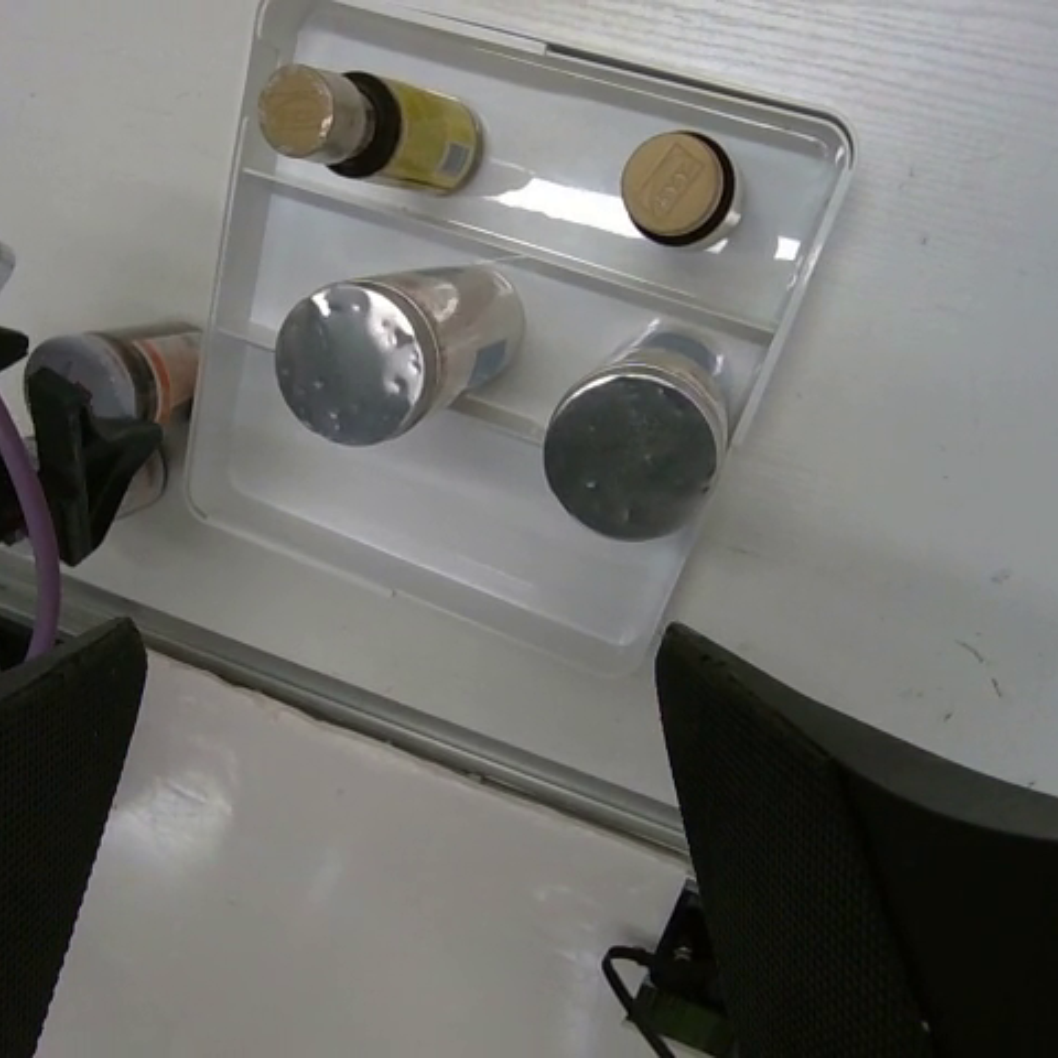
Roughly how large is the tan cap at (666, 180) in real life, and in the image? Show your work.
Real span: about 3.0 cm
Edge pixels: (629, 159), (719, 210)
Span in pixels = sqrt((719 - 629)^2 + (210 - 159)^2) = 103 px
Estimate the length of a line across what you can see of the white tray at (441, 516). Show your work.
Real span: about 27.2 cm
Edge pixels: (427, 603), (566, 49)
Span in pixels = sqrt((566 - 427)^2 + (603 - 49)^2) = 571 px
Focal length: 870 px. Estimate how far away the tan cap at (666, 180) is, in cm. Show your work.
Distance = focal length * real span / span in pixels = 870 * 3.0 / 103 = 25.3 cm
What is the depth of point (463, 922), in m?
0.556
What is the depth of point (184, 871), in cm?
63.3
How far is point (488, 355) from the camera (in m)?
0.369
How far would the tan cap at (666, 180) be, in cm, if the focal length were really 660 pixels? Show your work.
Distance = focal length * real span / span in pixels = 660 * 3.0 / 103 = 19.2 cm
